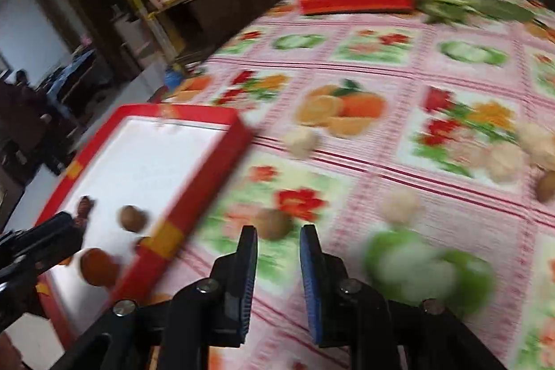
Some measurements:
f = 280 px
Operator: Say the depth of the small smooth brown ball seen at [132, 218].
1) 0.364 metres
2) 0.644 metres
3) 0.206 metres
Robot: 3)
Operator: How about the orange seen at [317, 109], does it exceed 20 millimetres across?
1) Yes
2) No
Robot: 1)
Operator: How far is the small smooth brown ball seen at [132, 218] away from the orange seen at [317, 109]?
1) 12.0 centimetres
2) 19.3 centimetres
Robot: 2)
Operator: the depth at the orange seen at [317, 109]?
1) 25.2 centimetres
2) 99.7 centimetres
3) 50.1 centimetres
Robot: 1)
